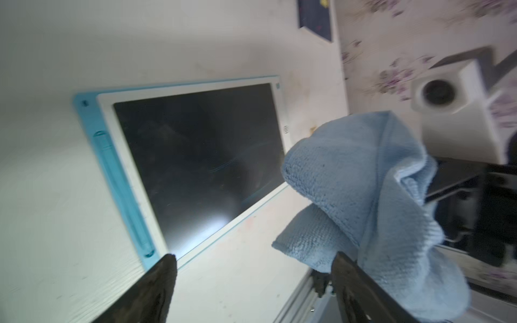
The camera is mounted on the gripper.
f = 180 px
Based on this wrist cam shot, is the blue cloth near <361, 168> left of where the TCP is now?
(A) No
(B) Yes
A
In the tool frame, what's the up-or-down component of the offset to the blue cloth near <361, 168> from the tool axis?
1.6 cm up.
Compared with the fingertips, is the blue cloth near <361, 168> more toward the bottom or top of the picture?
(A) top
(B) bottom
A
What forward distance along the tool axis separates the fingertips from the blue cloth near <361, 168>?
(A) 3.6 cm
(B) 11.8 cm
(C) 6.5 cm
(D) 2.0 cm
C
